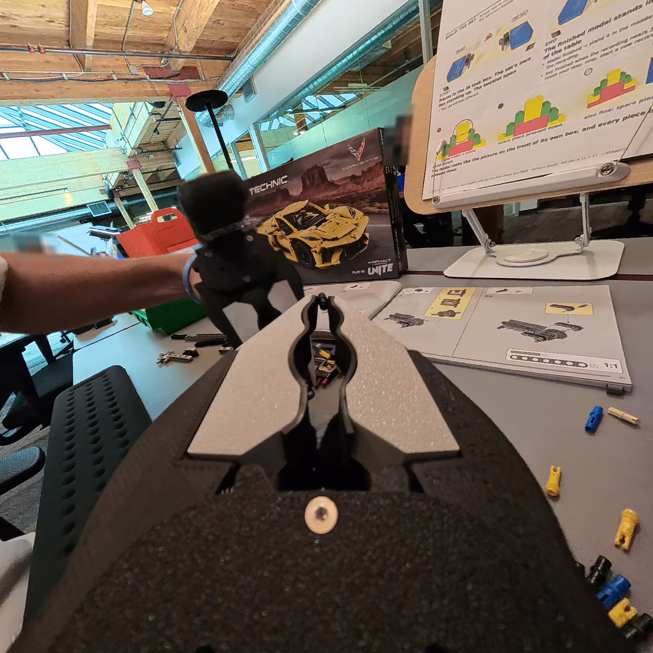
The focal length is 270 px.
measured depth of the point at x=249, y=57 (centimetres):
375.2
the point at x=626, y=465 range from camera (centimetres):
16.7
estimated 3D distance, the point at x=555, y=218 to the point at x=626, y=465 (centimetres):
354.6
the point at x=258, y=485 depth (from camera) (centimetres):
5.7
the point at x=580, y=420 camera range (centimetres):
20.0
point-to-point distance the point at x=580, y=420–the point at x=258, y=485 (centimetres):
24.8
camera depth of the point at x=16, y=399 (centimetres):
111.0
